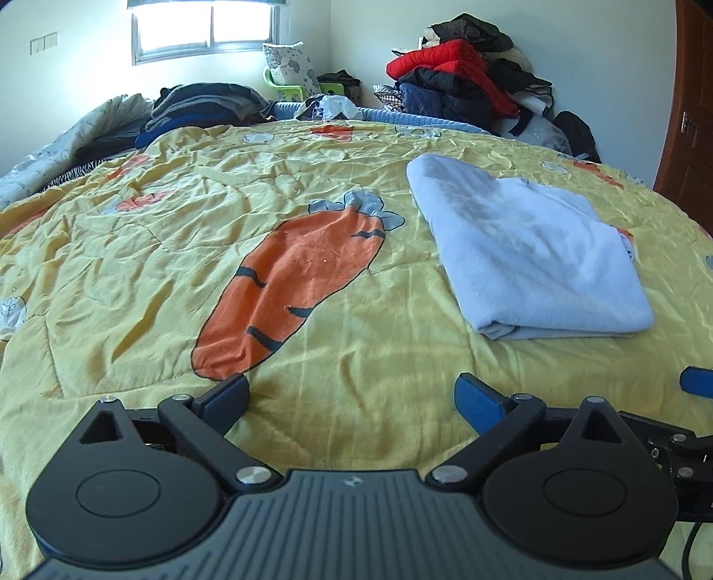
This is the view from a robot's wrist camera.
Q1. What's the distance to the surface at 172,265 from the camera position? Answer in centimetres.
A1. 22.5

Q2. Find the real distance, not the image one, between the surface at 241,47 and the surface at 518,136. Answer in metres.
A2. 1.922

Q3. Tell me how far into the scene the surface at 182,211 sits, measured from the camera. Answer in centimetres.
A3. 29.3

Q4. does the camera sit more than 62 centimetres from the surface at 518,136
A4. Yes.

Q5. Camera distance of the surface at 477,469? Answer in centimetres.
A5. 6.0

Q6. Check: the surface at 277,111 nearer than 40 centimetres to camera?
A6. No.

